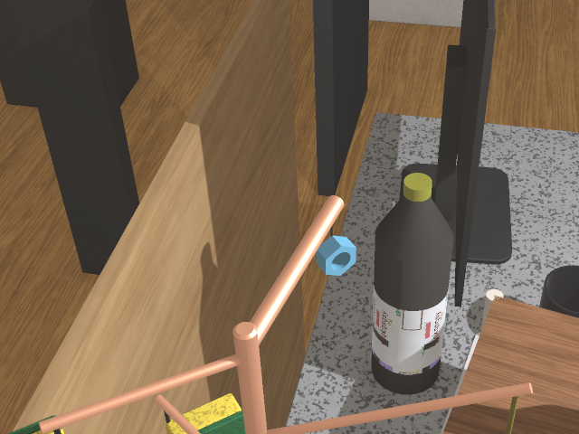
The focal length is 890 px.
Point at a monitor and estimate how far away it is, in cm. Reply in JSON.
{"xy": [467, 149], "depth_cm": 103.7}
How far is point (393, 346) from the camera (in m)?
1.071
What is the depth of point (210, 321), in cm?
127.5
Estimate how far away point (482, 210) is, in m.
1.368
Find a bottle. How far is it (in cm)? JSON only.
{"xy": [411, 290], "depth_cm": 100.0}
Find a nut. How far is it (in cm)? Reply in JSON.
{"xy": [336, 255], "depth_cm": 64.0}
